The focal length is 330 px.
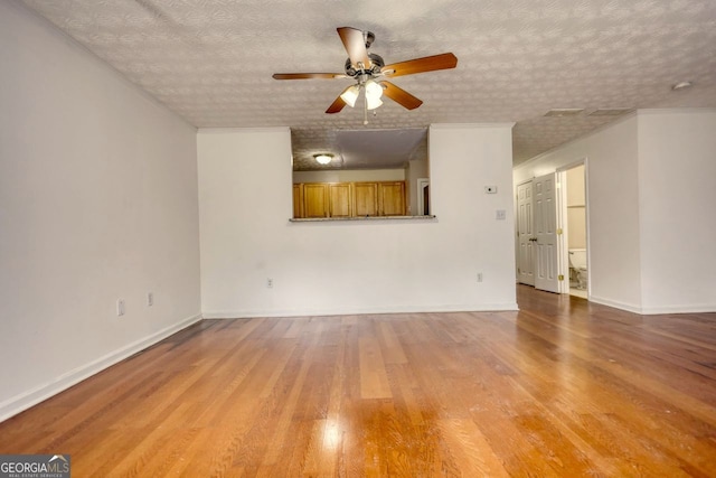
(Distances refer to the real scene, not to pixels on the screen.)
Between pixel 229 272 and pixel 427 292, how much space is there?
252 centimetres

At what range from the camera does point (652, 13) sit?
84.7 inches

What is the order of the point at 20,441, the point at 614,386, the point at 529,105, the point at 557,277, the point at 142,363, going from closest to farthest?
the point at 20,441
the point at 614,386
the point at 142,363
the point at 529,105
the point at 557,277

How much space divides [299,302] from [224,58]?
275 cm

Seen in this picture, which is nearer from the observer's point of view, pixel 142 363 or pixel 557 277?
pixel 142 363

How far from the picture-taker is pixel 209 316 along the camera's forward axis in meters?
4.15

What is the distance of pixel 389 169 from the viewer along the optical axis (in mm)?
6965

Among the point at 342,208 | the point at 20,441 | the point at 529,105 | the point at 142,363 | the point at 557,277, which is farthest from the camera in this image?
the point at 342,208

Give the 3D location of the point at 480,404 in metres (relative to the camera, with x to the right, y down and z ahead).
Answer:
(0.65, 0.88, 1.76)

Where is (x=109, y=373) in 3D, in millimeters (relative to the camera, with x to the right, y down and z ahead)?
(-1782, 961, 2373)

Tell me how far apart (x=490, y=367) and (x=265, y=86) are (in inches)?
117

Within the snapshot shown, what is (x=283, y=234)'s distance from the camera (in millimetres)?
4203

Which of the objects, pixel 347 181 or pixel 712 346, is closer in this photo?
pixel 712 346

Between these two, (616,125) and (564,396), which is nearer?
(564,396)

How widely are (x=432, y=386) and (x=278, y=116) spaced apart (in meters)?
3.21

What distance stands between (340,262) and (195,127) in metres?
2.44

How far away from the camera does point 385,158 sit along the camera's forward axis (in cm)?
603

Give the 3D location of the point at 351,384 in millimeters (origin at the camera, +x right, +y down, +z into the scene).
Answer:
(-38, 905, 2062)

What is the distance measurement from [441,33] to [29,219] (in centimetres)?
286

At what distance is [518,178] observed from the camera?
6801mm

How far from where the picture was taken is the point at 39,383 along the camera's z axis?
1.95 meters

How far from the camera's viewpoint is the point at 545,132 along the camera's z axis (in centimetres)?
466

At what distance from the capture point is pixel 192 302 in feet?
12.9
